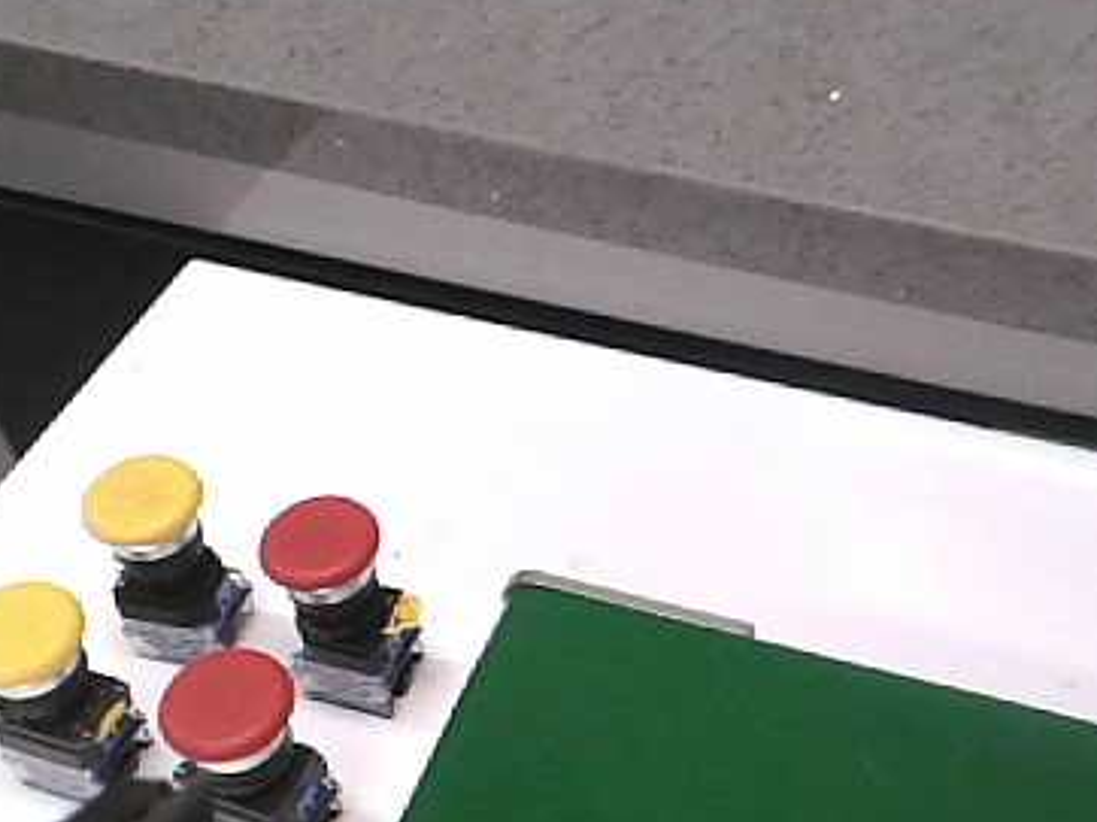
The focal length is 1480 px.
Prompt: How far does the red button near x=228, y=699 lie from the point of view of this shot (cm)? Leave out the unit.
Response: 42.8

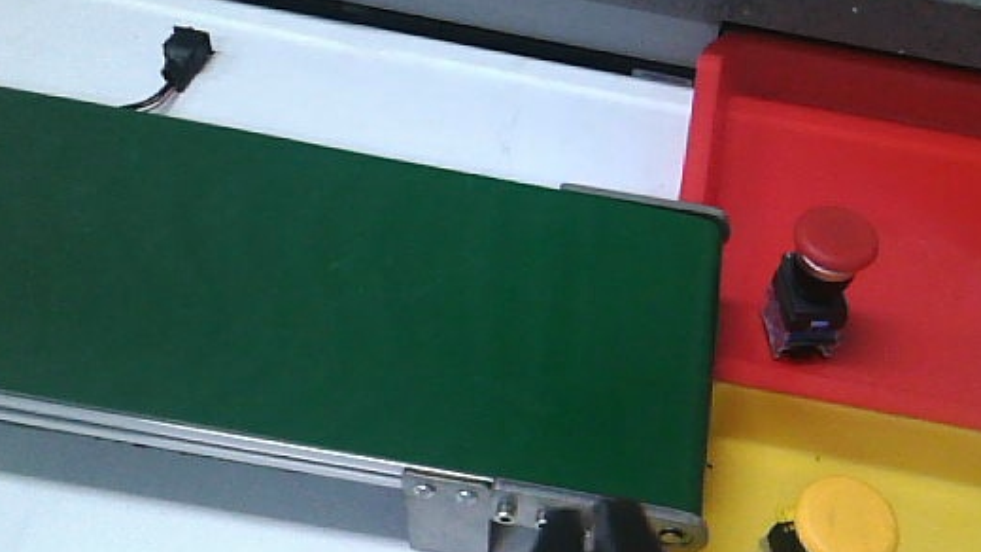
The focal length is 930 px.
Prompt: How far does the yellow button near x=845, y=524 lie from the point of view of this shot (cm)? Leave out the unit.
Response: 33.4

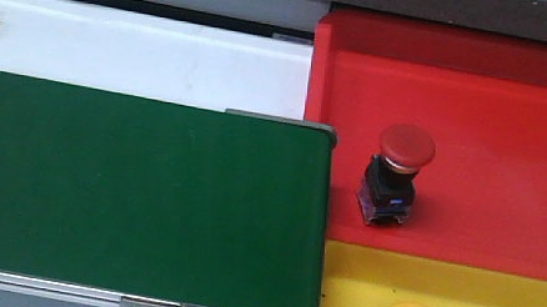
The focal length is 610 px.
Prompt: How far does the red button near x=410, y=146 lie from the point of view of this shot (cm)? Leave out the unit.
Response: 40.9

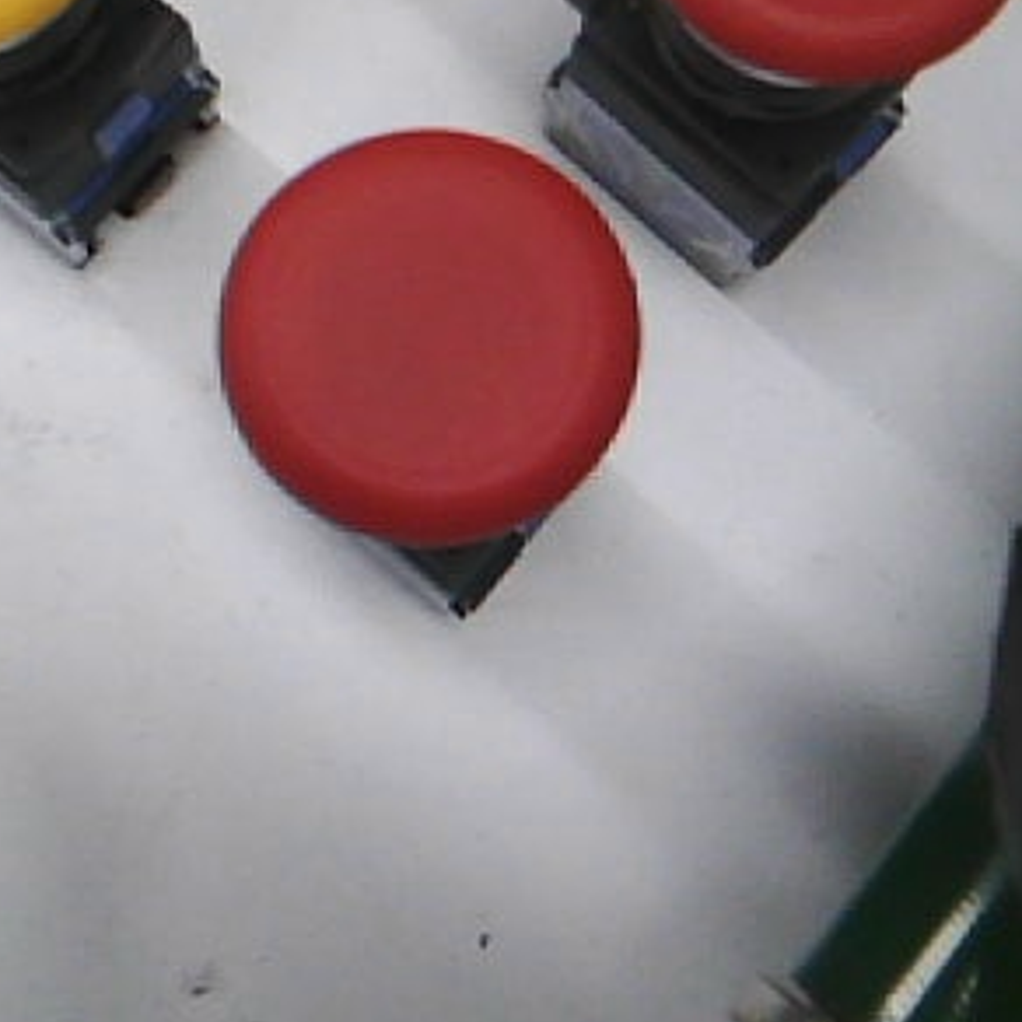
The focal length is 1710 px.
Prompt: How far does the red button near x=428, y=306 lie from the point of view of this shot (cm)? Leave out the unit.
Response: 15.3

